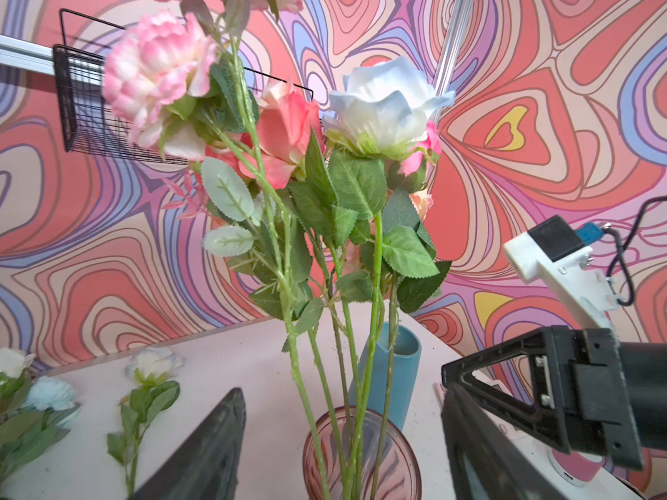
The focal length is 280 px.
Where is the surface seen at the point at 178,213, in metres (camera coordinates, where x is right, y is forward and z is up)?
(-0.299, 0.548, 0.066)

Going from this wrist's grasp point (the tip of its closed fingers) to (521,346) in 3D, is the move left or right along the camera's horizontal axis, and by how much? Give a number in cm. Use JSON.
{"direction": "right", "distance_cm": 12.7}

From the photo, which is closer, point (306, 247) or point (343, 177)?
point (343, 177)

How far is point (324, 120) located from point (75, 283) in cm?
53.5

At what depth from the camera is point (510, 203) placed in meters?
0.66

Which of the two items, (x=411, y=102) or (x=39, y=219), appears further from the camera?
(x=39, y=219)

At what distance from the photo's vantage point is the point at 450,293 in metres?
0.81

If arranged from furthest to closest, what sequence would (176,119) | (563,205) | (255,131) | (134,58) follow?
1. (563,205)
2. (255,131)
3. (176,119)
4. (134,58)

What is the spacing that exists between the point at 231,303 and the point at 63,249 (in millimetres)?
318

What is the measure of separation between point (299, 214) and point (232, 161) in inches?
2.25

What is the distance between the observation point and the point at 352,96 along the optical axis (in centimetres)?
17.8

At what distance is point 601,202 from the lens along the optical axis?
531 mm

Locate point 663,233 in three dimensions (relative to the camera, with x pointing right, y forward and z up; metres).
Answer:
(0.579, 0.471, 0.028)

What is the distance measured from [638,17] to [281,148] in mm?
714

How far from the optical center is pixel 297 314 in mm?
222

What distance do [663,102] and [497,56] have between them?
333 mm

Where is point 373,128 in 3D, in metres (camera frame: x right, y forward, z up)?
(0.027, 0.186, 0.077)

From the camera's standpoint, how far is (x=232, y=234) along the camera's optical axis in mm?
179

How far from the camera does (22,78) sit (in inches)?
14.76

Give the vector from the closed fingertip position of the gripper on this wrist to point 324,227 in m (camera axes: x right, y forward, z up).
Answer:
(-0.009, 0.108, 0.065)

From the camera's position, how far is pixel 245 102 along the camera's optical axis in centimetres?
16.7

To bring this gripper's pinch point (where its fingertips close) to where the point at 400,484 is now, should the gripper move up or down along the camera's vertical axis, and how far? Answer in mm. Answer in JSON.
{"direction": "down", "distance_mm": 137}

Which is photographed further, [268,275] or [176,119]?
[268,275]

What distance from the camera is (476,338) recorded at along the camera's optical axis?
75.8 cm

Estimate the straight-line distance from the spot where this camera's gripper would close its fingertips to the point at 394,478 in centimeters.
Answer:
20.7

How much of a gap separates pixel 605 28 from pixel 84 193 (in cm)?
96.5

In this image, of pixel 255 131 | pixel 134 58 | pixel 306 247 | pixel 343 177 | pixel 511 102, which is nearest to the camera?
pixel 134 58
